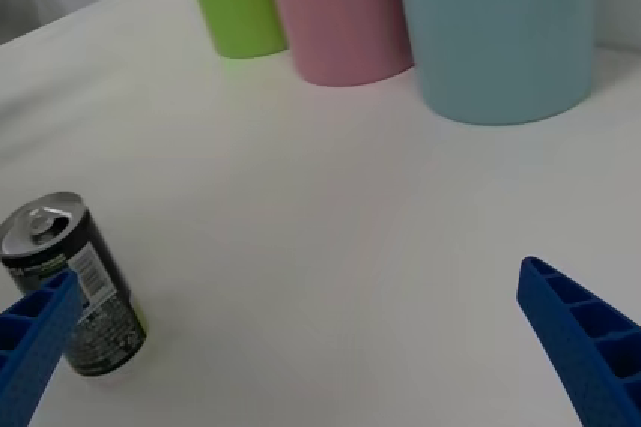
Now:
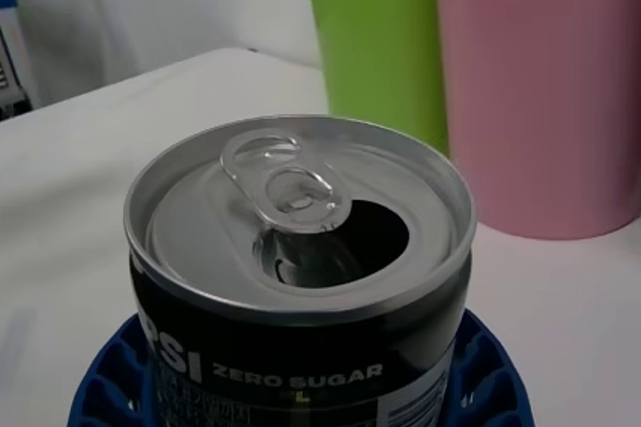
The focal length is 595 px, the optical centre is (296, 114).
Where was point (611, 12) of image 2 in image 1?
out of view
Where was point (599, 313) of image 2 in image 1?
[370, 124]
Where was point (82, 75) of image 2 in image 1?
[20, 33]
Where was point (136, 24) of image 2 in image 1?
out of view
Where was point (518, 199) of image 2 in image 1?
[325, 58]
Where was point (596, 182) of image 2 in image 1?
[375, 38]
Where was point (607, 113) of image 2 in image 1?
out of view
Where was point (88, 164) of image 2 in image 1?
[17, 90]
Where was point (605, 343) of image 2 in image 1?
[367, 139]
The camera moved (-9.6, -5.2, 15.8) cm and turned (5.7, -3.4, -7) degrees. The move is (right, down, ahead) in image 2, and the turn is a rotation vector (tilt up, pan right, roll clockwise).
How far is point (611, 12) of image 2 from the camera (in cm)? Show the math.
In image 1: out of view, so can't triangulate
Depth ≈ 36.1 cm
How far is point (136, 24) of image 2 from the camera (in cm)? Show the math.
In image 1: out of view, so can't triangulate
Depth ≈ 143.3 cm
